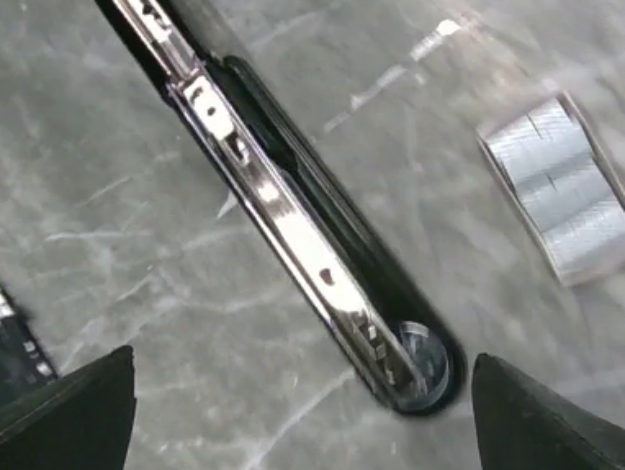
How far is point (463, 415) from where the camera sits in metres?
0.228

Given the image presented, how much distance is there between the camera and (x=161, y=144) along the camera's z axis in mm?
264

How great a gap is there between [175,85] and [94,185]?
65 millimetres

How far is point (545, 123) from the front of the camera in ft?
0.707

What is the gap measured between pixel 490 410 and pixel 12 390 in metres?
0.231

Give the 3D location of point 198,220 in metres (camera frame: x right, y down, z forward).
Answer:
(-0.045, -0.005, 0.258)

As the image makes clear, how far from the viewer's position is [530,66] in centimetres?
22.4

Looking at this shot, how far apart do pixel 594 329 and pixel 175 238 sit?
16.1cm

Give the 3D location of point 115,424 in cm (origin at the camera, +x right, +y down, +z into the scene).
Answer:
(-4.1, 4.0, 13.2)

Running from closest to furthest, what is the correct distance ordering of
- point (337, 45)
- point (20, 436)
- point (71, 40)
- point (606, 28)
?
point (20, 436) < point (606, 28) < point (337, 45) < point (71, 40)

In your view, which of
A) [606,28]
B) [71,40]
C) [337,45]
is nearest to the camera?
[606,28]

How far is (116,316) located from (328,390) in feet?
0.311

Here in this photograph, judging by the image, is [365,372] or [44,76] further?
[44,76]

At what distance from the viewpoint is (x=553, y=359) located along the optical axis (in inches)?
8.66

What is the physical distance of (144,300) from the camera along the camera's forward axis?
26.5 centimetres

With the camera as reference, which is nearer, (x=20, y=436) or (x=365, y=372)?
(x=20, y=436)

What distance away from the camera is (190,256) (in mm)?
259

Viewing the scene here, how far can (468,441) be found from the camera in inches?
8.96

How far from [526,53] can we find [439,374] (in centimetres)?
11.4

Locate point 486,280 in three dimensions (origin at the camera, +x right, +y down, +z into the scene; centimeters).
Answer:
(6.2, 1.6, 22.7)

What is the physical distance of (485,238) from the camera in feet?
0.746

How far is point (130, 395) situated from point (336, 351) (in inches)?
4.34

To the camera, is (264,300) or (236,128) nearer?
(236,128)
